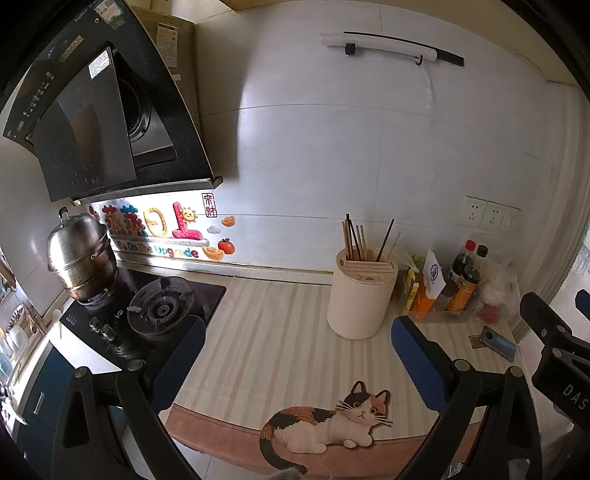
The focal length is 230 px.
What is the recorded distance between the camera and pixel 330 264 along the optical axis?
25.08 inches

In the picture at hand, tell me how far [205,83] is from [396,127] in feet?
1.46

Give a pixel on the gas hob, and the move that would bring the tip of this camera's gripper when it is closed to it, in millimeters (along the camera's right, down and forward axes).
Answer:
(162,310), offset (-368, 139, 398)

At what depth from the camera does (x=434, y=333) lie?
1.569 feet

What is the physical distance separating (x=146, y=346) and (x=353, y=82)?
0.78 m

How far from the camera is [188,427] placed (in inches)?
12.25

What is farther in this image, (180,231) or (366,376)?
(180,231)

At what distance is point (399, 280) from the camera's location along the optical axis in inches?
21.95

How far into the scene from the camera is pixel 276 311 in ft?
1.91

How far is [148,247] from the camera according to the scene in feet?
2.33

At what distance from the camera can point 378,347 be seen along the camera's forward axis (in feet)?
1.54

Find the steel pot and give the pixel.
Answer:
(79, 255)

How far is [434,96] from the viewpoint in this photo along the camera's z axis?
0.34 m

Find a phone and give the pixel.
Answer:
(499,343)

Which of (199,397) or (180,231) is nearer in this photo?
(199,397)

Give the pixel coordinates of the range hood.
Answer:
[96, 111]

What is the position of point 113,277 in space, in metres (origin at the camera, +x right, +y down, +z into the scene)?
(-0.632, 0.103, 0.586)

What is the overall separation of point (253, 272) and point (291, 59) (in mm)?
588

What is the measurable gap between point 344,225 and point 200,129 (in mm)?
409

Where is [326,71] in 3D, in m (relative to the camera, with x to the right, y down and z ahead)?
(0.064, -0.363, 0.357)
